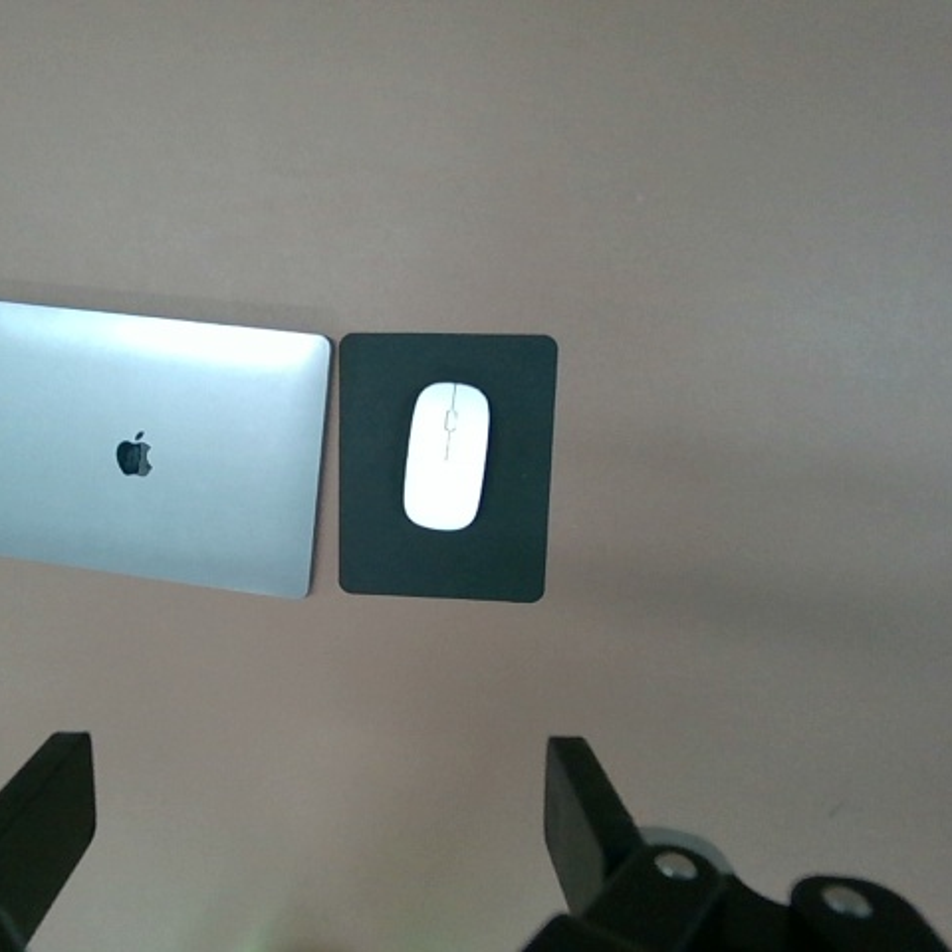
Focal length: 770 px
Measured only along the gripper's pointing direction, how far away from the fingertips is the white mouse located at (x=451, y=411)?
Around 41.9 centimeters
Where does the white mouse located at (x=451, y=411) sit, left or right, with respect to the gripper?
Right
